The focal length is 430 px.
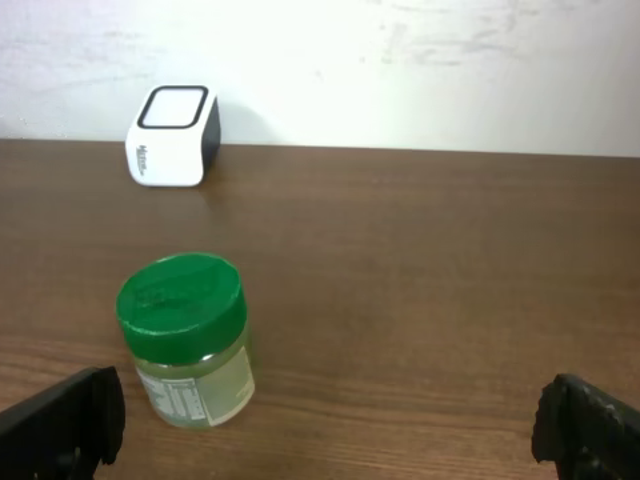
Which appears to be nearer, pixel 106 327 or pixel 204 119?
pixel 106 327

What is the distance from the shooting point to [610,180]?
500mm

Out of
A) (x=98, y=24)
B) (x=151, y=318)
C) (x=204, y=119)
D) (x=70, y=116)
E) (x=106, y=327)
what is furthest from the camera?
(x=70, y=116)

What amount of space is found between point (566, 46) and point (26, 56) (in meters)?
0.69

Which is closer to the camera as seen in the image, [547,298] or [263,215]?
[547,298]

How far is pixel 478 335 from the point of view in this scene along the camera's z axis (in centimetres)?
30.9

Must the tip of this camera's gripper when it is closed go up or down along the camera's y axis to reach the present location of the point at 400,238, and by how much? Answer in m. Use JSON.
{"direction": "up", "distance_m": 0.036}

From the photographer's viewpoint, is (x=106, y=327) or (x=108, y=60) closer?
(x=106, y=327)

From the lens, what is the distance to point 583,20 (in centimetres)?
47.2

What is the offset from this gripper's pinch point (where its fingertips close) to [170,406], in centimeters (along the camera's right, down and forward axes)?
(-8.3, 5.7, 14.2)

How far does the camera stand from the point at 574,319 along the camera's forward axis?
319mm

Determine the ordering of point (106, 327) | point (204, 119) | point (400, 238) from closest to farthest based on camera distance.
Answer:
1. point (106, 327)
2. point (400, 238)
3. point (204, 119)

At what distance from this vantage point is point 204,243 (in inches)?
16.19

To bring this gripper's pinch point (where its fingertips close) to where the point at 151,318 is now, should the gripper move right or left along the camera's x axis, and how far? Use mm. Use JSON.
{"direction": "left", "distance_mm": 83}

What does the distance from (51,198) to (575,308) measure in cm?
54.0

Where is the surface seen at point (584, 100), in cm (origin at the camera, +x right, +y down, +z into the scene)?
(32.3, -17.0, 52.1)

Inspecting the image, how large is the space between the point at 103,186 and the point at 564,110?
57.0 cm

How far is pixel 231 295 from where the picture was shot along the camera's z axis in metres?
0.22

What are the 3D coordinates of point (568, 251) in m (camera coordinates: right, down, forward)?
(0.225, 0.010, 0.388)

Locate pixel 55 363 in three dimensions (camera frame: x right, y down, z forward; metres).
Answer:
(-0.182, 0.085, 0.296)

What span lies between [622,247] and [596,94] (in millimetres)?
227

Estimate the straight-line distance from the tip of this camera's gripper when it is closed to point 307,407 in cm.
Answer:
18.2

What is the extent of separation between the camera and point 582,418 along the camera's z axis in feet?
0.26

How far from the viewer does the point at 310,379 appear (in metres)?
0.28

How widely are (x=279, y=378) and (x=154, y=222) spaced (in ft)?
0.80

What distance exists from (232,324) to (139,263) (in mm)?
204

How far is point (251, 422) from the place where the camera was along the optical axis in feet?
0.84
